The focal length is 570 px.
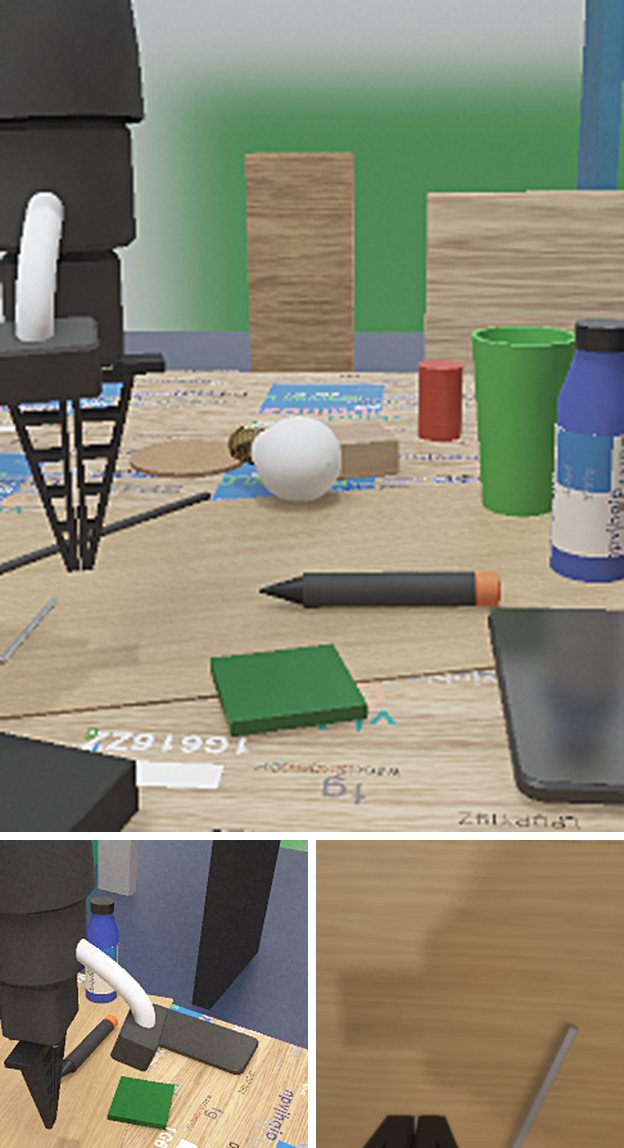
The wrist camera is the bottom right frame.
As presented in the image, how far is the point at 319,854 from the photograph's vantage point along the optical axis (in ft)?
0.455

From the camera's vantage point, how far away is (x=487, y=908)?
0.472ft

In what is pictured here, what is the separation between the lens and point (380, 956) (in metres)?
0.148

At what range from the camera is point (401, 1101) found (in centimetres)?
16.4

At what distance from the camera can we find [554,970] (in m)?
0.150

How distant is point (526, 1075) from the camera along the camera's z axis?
16.1 cm
